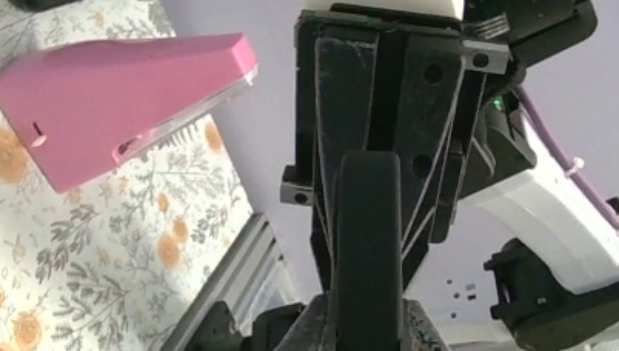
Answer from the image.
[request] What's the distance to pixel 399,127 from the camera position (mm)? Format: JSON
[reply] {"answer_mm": 237}
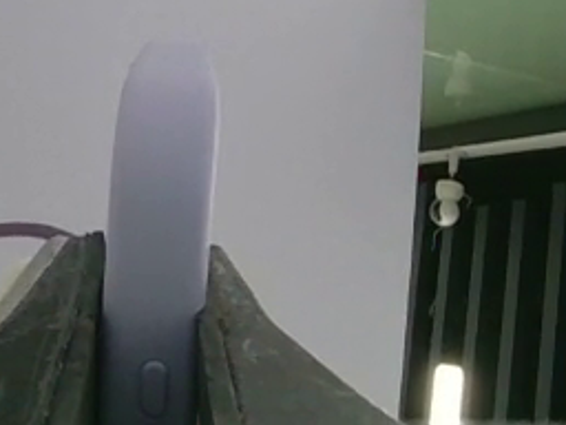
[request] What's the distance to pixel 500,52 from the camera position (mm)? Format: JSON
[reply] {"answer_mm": 2189}
